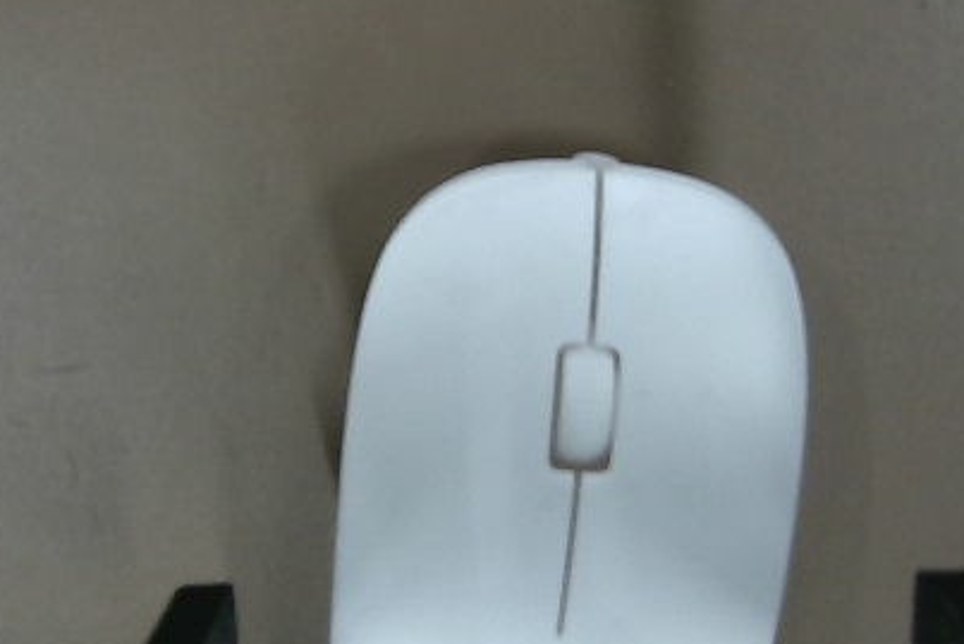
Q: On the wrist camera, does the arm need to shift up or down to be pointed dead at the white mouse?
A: up
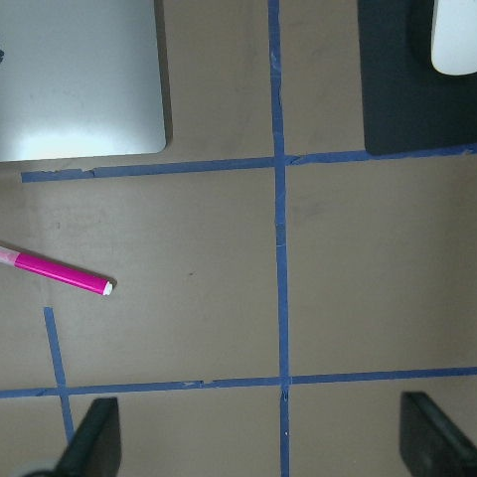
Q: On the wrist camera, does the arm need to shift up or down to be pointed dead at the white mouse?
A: up
